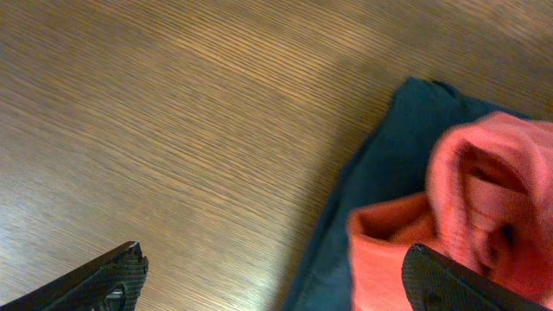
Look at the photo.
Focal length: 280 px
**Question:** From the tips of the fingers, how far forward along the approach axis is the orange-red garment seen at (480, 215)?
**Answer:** I'd say 0.025m.

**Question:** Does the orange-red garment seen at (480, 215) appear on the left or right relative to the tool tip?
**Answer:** From what I can see, right.

